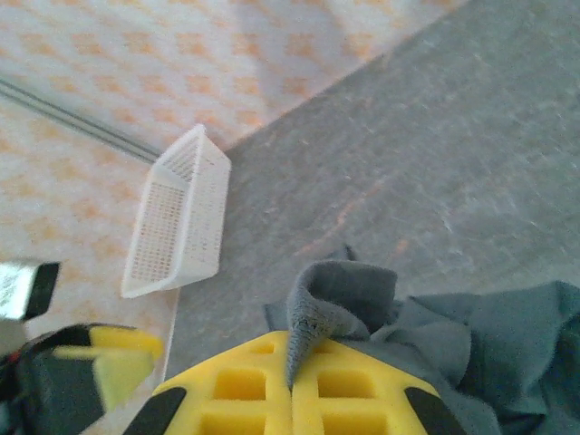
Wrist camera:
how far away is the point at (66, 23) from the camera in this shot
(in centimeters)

~58.5 centimeters

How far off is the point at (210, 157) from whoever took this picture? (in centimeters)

~74.4 centimeters

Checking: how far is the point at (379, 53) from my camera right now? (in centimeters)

~59.0 centimeters

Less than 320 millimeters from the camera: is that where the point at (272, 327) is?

No

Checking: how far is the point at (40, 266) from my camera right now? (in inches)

~10.0 inches

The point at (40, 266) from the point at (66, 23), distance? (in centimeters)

~52.5 centimeters

